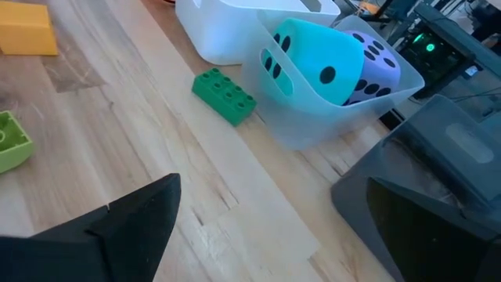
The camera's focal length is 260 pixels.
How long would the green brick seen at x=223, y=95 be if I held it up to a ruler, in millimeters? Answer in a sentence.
Measured along its longest side, the green brick seen at x=223, y=95 is about 64 mm.

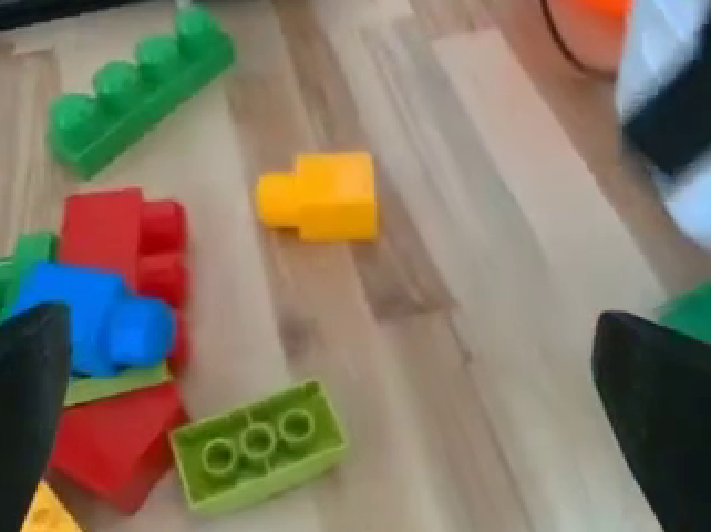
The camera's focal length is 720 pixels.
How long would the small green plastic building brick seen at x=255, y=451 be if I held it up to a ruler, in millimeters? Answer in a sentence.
Measured along its longest side, the small green plastic building brick seen at x=255, y=451 is about 64 mm.

